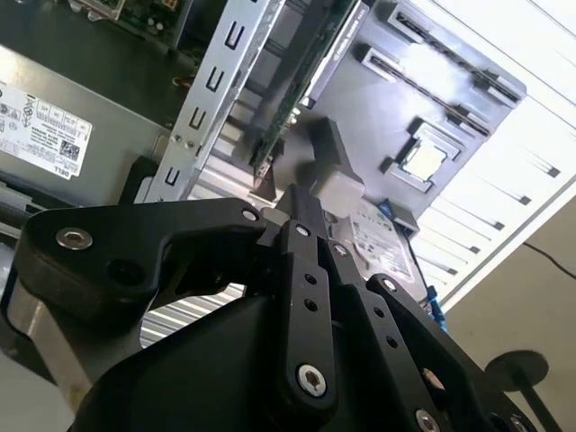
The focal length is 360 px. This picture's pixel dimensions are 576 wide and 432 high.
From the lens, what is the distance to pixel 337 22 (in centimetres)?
24.8

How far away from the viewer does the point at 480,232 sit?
1.385ft

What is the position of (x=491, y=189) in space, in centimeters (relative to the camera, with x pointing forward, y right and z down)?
(39.1, 22.6, -2.9)

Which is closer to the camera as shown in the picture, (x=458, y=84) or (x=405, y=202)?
(x=458, y=84)

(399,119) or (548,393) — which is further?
(548,393)

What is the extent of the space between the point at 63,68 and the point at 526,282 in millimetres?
1773

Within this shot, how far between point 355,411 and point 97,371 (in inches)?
1.90

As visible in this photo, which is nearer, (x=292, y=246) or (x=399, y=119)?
(x=292, y=246)

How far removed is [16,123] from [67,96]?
3.7 centimetres

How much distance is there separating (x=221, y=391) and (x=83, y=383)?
0.02m

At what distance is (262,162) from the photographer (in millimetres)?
288

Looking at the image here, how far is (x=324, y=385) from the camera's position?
2.45 inches

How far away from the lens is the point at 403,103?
0.34 meters

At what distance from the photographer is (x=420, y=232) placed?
0.42 meters

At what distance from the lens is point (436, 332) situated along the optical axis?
0.324ft

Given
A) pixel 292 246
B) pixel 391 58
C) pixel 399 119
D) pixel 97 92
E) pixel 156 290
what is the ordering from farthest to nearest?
1. pixel 399 119
2. pixel 391 58
3. pixel 97 92
4. pixel 292 246
5. pixel 156 290

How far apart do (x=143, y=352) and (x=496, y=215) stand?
43.9 centimetres

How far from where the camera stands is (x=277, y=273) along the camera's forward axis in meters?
0.10

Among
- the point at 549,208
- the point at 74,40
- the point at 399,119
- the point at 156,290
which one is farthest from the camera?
the point at 549,208

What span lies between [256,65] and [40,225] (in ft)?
0.96

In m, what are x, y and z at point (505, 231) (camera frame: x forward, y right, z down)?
(0.420, 0.260, 0.019)

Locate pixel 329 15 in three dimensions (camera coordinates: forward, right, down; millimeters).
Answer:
(277, 33, -157)

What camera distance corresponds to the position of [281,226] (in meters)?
0.13
